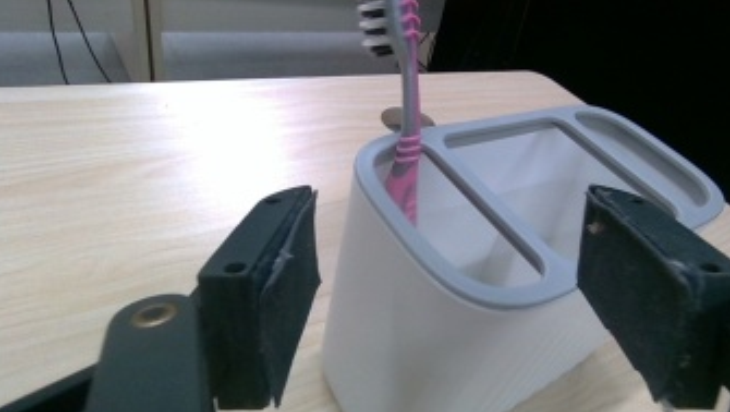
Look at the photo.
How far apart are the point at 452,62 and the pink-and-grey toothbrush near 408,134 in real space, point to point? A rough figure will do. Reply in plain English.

Roughly 135 cm.

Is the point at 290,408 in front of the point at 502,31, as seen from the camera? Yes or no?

Yes.

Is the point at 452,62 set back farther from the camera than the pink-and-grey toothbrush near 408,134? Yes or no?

Yes.

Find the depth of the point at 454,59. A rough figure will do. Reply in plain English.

Roughly 142 cm.

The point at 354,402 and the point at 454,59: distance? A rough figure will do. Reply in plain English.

About 137 cm apart.

